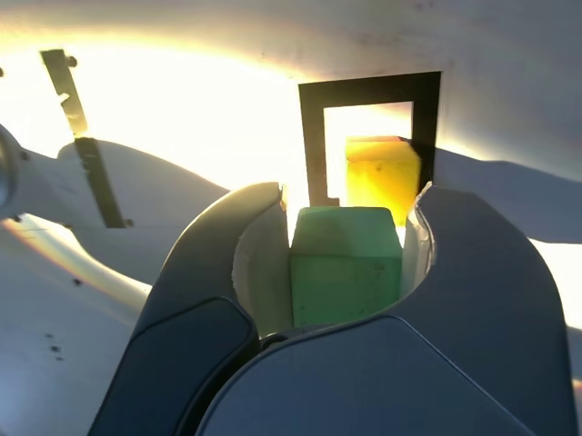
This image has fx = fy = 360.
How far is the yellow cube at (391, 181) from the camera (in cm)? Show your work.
Real size ≈ 4.0 cm
Edges: (344, 181), (419, 181)
Size in pixels = 419 - 344 = 75 px
Depth = focal length * real size / size in pixels = 360 * 4.0 / 75 = 19.2 cm
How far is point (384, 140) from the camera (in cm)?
24.6
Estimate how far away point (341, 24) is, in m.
0.231
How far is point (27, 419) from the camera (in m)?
0.486
